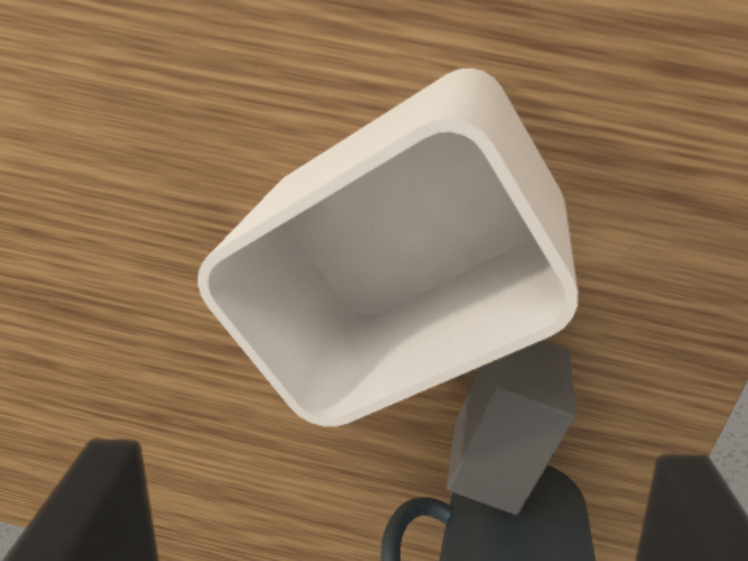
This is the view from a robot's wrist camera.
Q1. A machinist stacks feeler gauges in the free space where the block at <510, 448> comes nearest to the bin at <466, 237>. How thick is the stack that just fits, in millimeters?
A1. 31

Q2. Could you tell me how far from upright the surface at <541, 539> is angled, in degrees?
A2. 3

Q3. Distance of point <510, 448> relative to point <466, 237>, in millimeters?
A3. 98

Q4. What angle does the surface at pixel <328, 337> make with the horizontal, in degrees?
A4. 90

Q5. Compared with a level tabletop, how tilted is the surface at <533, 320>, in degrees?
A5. 90

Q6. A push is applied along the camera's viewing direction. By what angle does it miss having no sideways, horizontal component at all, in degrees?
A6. 30

